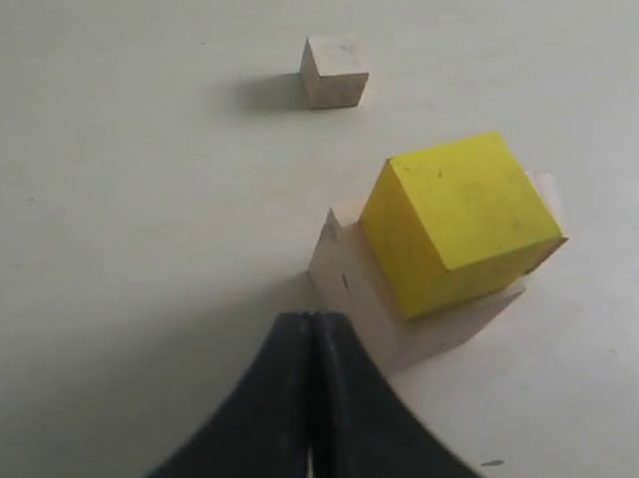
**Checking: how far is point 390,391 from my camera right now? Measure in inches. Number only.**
3.6

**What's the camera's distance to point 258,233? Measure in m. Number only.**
0.413

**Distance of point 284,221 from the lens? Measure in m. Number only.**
0.421

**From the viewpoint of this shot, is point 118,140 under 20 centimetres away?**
No.

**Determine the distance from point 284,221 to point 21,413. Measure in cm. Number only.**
18.6

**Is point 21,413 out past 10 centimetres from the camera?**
Yes.

